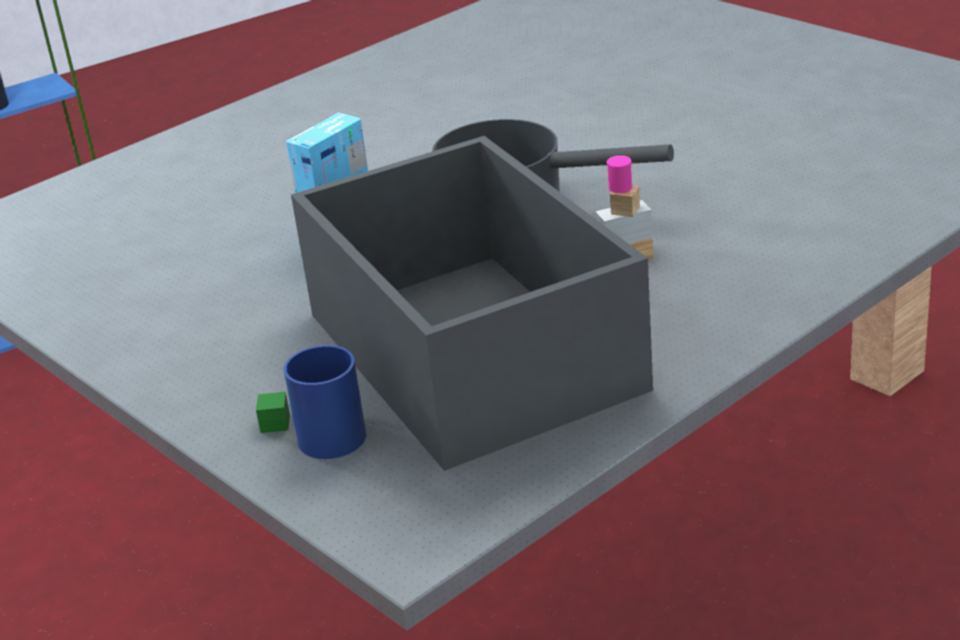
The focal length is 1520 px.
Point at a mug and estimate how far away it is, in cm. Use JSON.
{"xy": [327, 403], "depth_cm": 160.5}
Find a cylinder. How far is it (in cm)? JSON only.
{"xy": [619, 174], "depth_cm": 187.9}
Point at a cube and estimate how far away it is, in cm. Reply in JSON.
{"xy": [625, 202], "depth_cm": 189.3}
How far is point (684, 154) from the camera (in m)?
2.187
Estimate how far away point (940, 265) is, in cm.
363.8
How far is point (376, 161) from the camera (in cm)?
226.3
